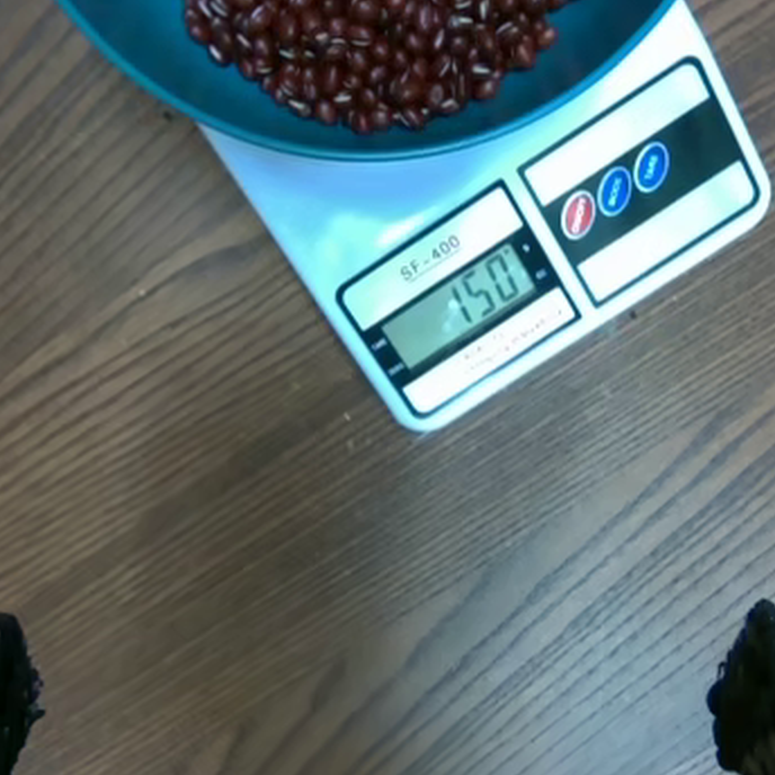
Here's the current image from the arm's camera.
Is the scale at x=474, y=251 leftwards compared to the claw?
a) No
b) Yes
a) No
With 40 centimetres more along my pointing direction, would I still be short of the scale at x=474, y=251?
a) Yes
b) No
b) No
